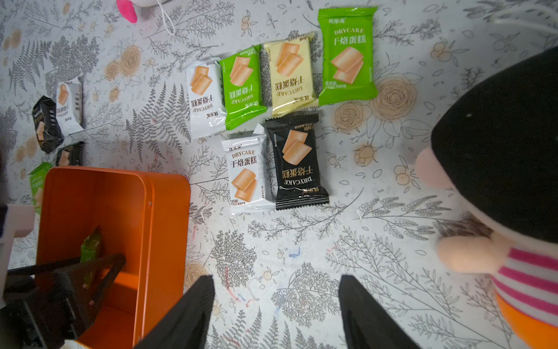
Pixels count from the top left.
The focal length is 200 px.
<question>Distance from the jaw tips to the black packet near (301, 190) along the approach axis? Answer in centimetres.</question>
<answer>10.2 centimetres</answer>
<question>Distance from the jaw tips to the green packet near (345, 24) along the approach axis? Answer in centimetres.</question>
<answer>16.0 centimetres</answer>
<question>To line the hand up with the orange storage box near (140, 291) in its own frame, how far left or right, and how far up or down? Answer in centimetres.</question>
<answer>14.0 centimetres left / 10.2 centimetres down</answer>
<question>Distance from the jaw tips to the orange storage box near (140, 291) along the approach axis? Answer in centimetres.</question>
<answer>6.5 centimetres</answer>
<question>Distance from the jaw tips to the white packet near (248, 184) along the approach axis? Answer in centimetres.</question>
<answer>11.9 centimetres</answer>
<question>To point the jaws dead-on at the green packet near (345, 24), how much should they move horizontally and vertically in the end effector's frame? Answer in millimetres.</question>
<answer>63 millimetres right / 123 millimetres up</answer>
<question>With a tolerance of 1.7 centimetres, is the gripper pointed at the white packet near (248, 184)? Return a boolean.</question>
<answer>false</answer>
